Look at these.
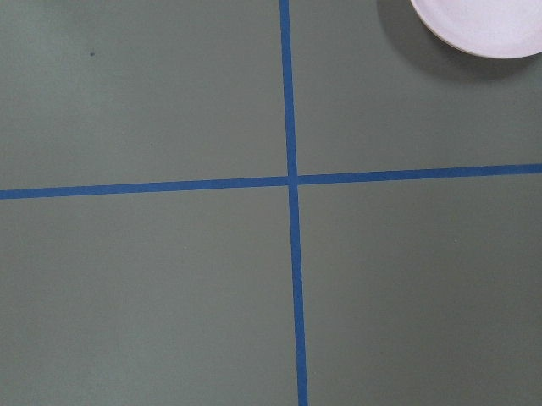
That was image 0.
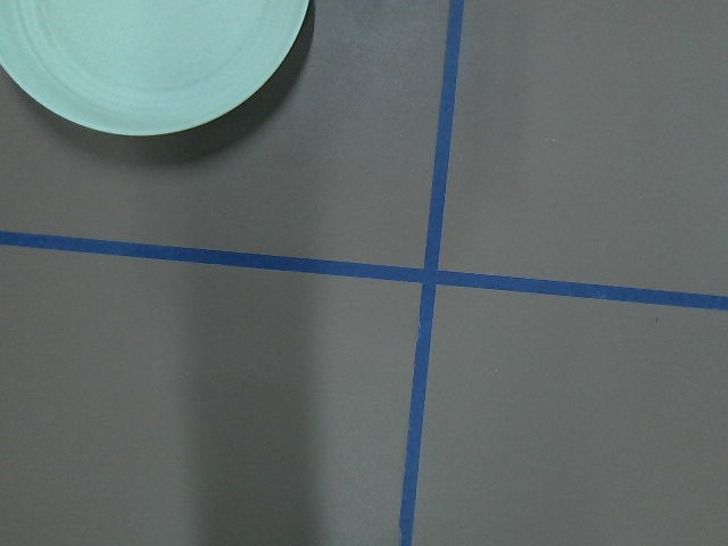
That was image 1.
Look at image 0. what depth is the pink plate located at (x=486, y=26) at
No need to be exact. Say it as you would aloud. Forty-one centimetres
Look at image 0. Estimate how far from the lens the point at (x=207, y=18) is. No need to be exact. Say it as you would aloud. Forty-three centimetres
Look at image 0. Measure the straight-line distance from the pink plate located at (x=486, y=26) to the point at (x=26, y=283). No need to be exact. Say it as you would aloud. Fifty-seven centimetres
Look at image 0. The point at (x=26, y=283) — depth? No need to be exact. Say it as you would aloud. Forty-three centimetres
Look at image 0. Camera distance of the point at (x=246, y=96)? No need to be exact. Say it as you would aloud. Forty-two centimetres
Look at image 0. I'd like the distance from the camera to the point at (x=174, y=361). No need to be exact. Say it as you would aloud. Forty-two centimetres
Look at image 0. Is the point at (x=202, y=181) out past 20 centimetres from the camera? Yep
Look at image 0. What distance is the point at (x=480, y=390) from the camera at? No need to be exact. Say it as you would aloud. Forty centimetres
